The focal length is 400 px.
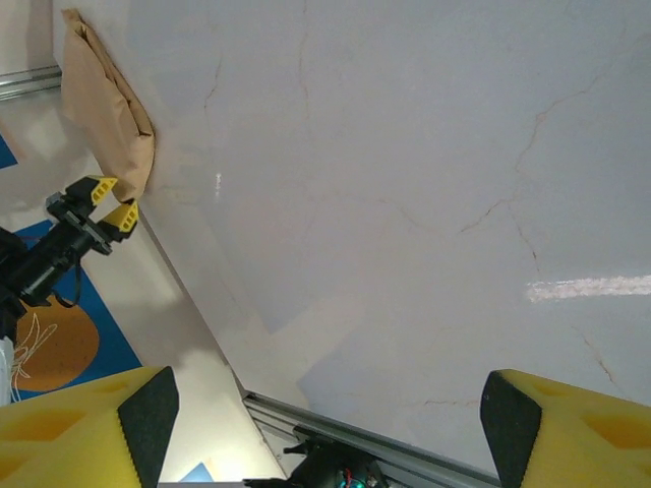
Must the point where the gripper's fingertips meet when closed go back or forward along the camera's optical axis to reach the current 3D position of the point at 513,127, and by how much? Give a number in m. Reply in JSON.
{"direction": "forward", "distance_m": 0.103}

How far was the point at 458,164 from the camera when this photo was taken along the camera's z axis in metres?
0.228

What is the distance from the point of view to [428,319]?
0.308m

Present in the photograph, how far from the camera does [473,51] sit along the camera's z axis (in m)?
0.194

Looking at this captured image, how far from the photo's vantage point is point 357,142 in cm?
27.7

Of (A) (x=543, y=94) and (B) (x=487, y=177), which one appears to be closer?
(A) (x=543, y=94)

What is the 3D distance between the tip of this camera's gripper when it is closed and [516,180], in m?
0.166

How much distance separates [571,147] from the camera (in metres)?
0.183

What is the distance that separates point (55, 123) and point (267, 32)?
64.6 cm

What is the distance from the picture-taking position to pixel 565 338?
231 mm

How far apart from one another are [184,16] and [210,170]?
0.520ft

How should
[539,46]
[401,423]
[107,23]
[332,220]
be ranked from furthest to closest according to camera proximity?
[107,23]
[401,423]
[332,220]
[539,46]

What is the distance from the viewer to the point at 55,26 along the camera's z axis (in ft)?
2.039

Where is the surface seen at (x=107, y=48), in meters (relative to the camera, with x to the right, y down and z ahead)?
(-0.283, -0.256, 0.518)

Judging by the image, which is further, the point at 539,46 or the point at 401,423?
the point at 401,423

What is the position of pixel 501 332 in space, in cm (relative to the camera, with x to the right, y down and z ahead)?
(11.8, 5.9, 26.2)

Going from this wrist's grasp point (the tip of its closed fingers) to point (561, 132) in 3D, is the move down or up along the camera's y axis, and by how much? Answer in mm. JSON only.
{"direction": "up", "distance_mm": 85}

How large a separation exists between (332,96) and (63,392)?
0.243 m

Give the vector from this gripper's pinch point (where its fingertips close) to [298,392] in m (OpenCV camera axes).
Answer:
(-0.038, 0.185, 0.491)

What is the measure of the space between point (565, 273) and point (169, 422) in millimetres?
207

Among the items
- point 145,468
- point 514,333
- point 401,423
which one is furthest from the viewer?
point 401,423

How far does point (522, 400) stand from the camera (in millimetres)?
76

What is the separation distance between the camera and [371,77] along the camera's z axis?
0.244 meters

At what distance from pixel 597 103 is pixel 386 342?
25.3cm

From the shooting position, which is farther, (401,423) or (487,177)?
(401,423)

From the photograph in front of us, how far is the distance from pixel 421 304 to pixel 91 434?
0.878 ft

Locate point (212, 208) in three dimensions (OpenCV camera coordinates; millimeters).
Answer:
(-141, -44, 506)
